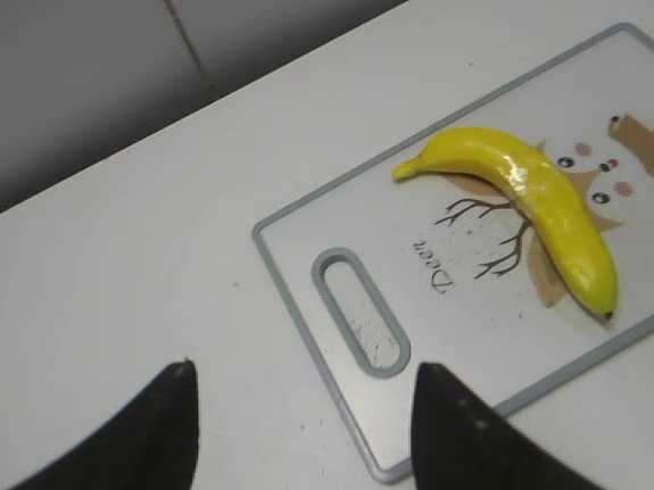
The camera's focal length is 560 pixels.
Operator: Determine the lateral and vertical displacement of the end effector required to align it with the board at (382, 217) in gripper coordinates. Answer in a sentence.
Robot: The alignment correction needed for the board at (382, 217) in the gripper's own frame is 7.1 centimeters right and 6.2 centimeters down.
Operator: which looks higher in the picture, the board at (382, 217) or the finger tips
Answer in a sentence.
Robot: The board at (382, 217) is higher in the picture.
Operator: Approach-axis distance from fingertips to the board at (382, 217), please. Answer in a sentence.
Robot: Depth-wise, along the approach, the board at (382, 217) lies in front of the fingers by 34.5 centimeters.
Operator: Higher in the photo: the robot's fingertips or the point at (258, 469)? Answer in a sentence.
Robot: In the photo, the robot's fingertips appear higher than the point at (258, 469).
